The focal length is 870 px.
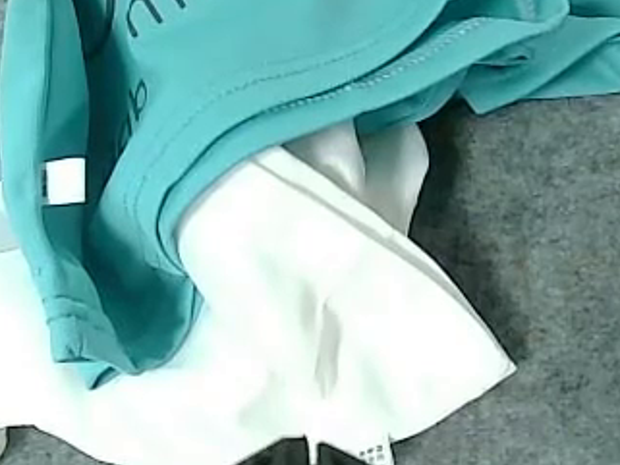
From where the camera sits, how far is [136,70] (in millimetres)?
290

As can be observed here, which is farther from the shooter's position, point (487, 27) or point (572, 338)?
point (572, 338)

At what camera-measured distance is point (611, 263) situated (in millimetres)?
292

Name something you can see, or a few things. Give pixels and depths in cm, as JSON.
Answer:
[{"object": "teal shirt", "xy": [284, 24], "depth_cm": 26.4}, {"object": "white shirt", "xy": [300, 332], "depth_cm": 26.3}]

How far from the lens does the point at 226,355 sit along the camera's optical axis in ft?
0.898

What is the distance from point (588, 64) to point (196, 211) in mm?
148

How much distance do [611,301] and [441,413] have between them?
6.9cm

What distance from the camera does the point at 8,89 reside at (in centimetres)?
28.0

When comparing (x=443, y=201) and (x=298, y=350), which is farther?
(x=443, y=201)

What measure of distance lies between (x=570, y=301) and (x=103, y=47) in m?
0.182

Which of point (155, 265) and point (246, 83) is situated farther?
point (155, 265)

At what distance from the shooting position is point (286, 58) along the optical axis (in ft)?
0.838

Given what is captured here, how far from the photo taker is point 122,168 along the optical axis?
270mm

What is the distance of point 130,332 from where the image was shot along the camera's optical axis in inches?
11.39

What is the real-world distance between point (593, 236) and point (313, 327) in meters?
0.105

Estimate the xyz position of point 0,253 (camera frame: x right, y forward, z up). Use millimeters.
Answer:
(-109, 317, -8)

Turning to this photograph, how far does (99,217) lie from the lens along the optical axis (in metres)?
0.288

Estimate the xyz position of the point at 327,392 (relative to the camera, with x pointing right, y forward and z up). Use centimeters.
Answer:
(0.5, 27.4, -5.1)
